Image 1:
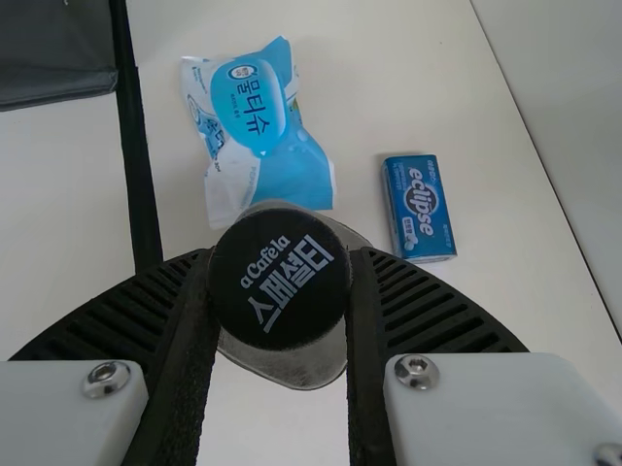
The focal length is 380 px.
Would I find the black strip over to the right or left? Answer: left
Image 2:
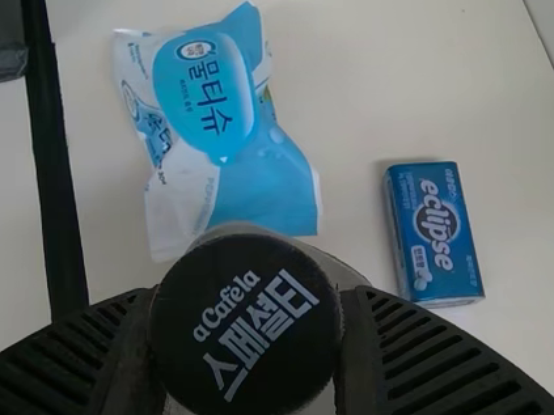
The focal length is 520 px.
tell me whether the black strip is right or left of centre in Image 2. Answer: left
